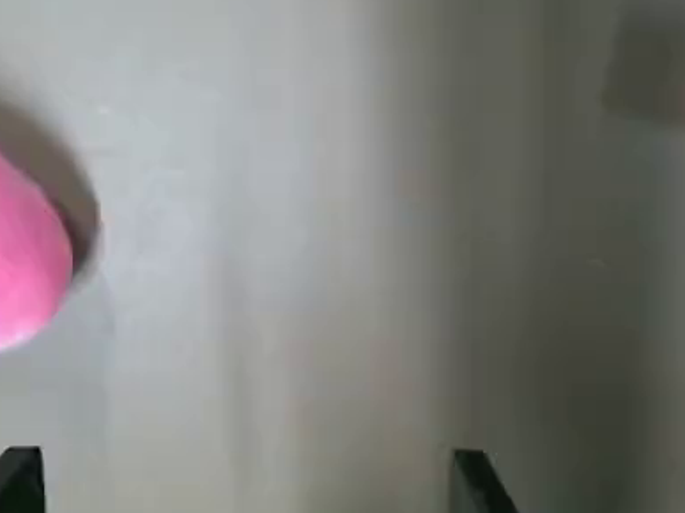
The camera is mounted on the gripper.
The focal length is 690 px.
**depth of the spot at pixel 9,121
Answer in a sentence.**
The distance from the camera to the spot at pixel 9,121 is 0.483 m.

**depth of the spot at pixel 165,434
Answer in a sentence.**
The distance from the camera to the spot at pixel 165,434 is 0.586 m.

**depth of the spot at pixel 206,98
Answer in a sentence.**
The distance from the camera to the spot at pixel 206,98 is 0.489 m.

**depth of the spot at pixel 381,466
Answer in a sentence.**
The distance from the camera to the spot at pixel 381,466 is 0.613 m.

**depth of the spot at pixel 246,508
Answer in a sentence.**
The distance from the camera to the spot at pixel 246,508 is 0.620 m.

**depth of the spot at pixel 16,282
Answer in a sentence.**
The distance from the camera to the spot at pixel 16,282 is 0.432 m.

